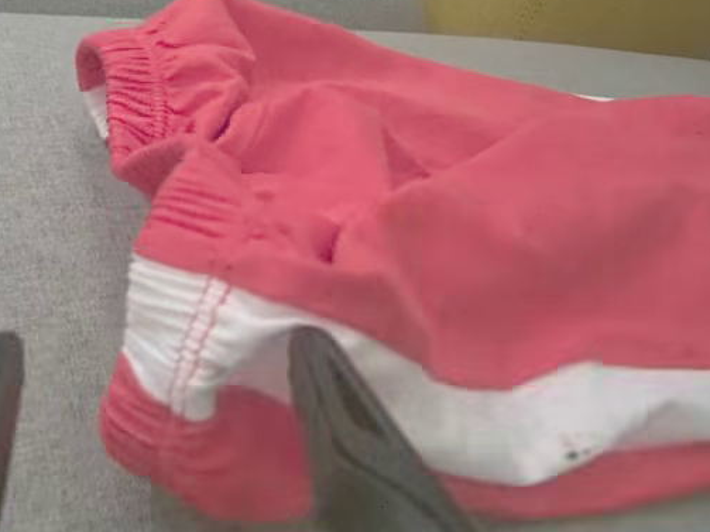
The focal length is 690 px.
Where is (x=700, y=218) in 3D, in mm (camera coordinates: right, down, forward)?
(111, -15, 268)

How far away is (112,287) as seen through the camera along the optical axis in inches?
7.38

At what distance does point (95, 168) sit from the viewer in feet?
0.734

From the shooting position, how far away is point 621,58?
0.520 metres

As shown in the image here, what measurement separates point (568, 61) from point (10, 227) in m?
0.377

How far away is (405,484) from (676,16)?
30.34 inches

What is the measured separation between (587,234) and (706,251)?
60 millimetres

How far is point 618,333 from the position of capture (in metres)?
0.226

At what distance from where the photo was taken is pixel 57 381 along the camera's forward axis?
0.159 metres

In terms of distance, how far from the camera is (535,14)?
2.229 feet

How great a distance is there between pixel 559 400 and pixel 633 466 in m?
0.031

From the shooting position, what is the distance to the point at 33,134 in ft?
0.747

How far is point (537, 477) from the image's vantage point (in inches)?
7.25

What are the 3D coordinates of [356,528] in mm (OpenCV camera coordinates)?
(0, 31, 84)

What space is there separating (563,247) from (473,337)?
0.139ft

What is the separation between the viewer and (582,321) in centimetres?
22.2

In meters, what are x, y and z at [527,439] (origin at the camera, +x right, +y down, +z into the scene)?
(0.041, 0.043, 0.186)
